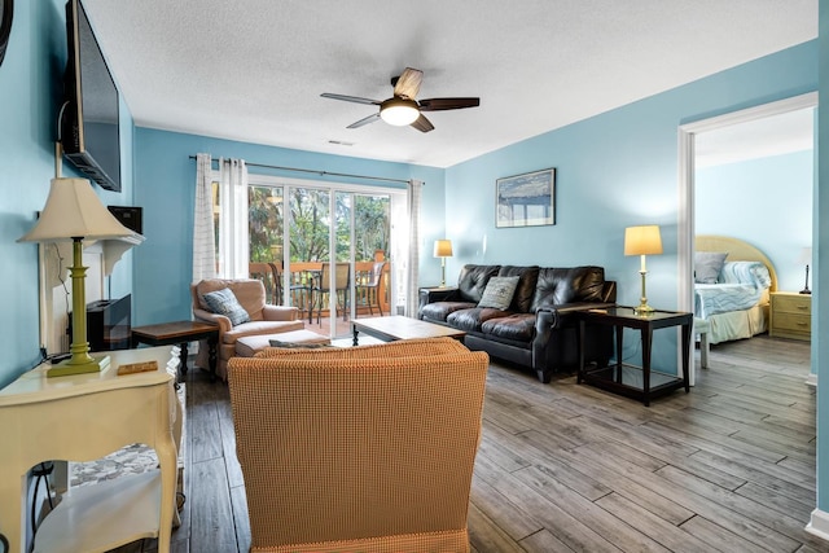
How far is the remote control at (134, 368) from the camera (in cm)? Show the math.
Opposite edges: (117, 370), (158, 365)
Actual size across the view ~ 13.8 cm
Size in the image = sqrt((158 - 117)**2 + (370 - 365)**2) = 41 px
Focal length ~ 400 px
Depth = focal length * actual size / size in the image = 400 * 13.8 / 41 = 134.6 cm
